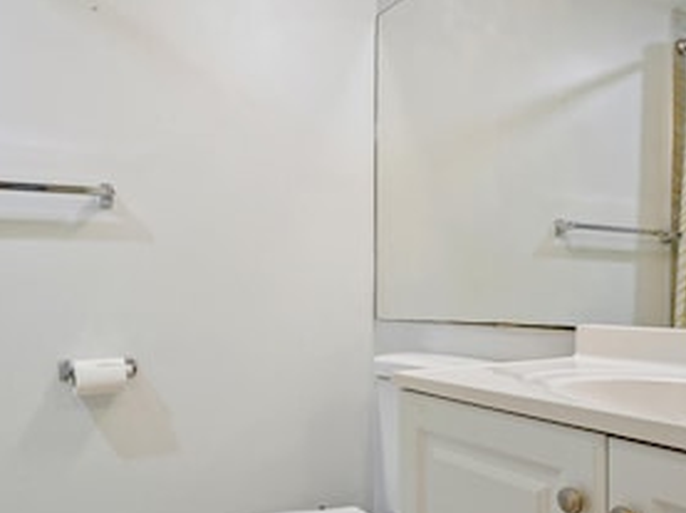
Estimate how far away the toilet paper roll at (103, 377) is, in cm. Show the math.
Opposite edges: (58, 377), (137, 371)
Physical span ~ 18.7 cm
Span in pixels = sqrt((137 - 58)**2 + (377 - 371)**2) = 79 px
Focal length ~ 630 px
Depth = focal length * physical span / span in pixels = 630 * 18.7 / 79 = 149.1 cm
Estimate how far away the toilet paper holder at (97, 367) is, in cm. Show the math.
Opposite edges: (58, 374), (137, 368)
Physical span ~ 19.1 cm
Span in pixels = sqrt((137 - 58)**2 + (374 - 368)**2) = 79 px
Depth = focal length * physical span / span in pixels = 630 * 19.1 / 79 = 152.3 cm
